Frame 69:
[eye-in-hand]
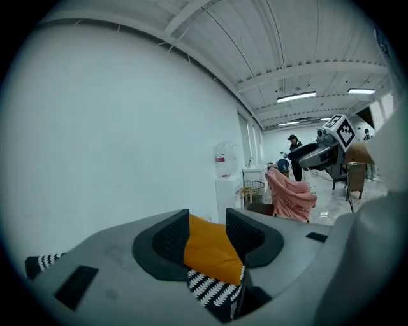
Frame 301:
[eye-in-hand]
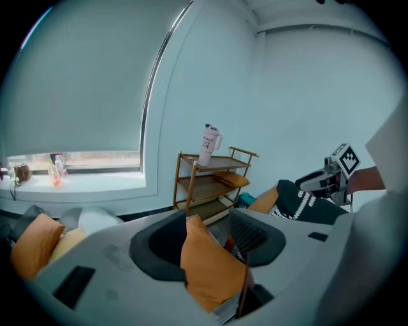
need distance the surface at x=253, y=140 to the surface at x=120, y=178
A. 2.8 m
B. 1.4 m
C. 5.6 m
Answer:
B
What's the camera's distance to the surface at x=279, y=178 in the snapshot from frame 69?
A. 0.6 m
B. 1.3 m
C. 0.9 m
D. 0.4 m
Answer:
B
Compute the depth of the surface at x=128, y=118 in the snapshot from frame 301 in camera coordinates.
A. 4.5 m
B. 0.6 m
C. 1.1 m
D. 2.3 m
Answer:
B
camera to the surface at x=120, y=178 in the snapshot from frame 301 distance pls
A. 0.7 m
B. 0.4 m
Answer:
A
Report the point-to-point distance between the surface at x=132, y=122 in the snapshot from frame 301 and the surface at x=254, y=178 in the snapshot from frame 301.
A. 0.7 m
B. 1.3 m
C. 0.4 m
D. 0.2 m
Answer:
B
